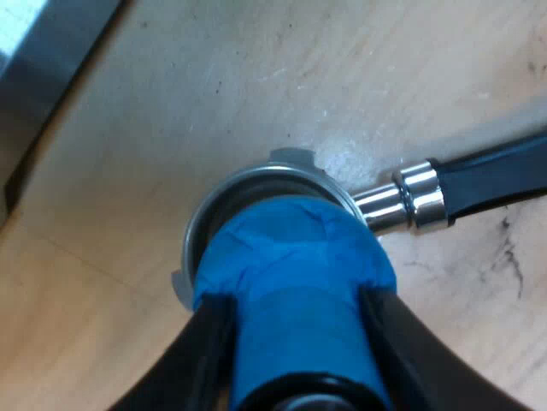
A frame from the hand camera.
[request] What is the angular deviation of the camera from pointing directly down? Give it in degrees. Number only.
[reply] 2
